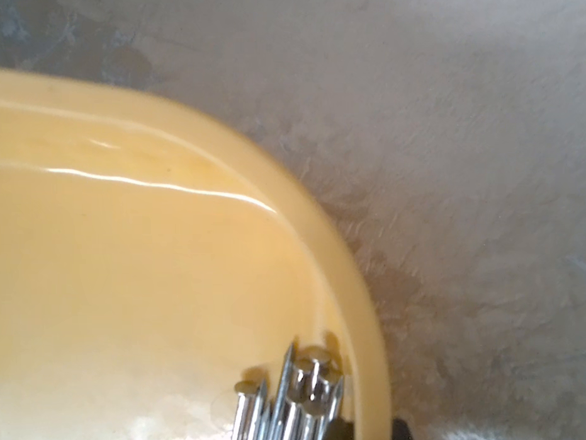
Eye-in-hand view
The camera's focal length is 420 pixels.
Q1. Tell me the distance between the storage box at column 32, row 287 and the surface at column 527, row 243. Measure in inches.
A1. 5.9 in.

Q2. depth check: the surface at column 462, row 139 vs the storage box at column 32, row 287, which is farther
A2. The storage box at column 32, row 287.

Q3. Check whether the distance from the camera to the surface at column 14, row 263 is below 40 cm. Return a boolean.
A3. True

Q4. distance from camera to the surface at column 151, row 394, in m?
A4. 0.141 m.

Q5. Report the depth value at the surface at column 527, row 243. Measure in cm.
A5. 10.5 cm.

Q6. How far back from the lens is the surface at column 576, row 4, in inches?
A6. 3.8 in.

